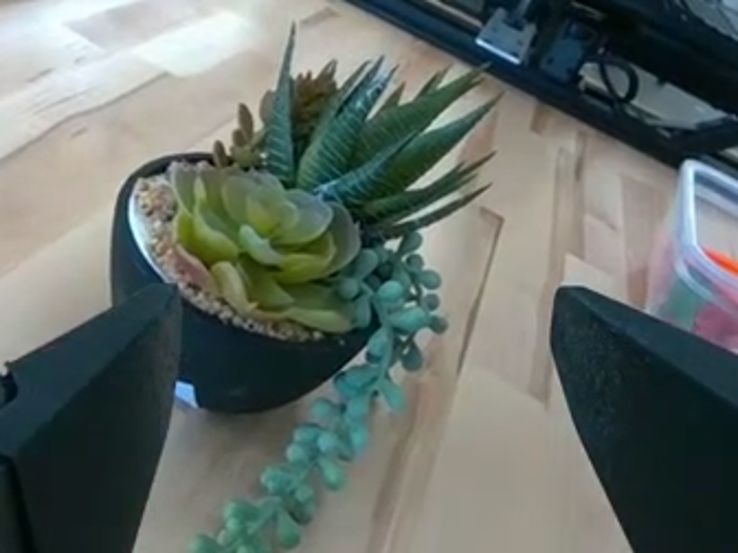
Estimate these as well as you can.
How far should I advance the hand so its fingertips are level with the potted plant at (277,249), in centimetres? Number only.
10.1
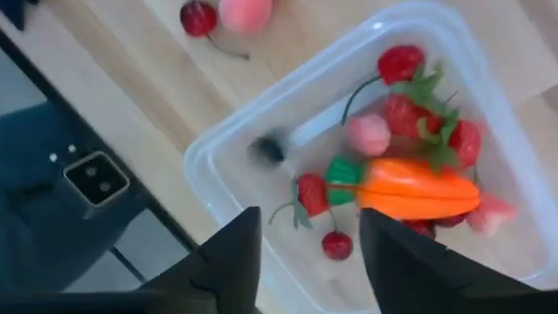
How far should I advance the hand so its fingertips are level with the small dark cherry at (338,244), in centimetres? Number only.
12.5
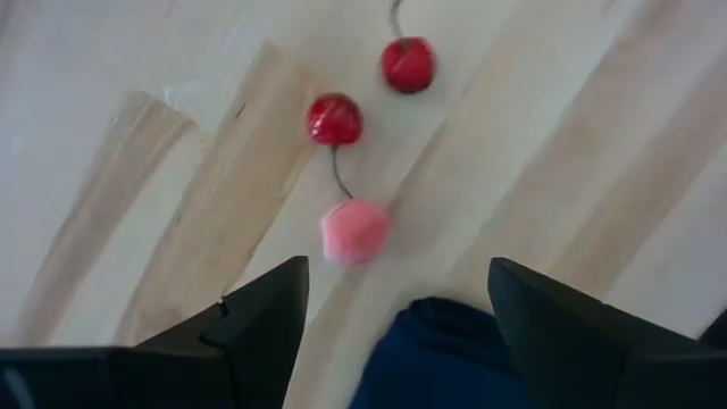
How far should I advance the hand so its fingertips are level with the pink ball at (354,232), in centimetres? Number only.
8.3
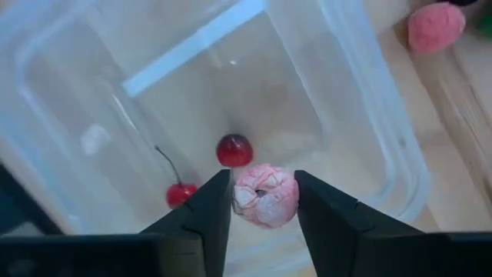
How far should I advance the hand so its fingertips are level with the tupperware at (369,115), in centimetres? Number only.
7.1
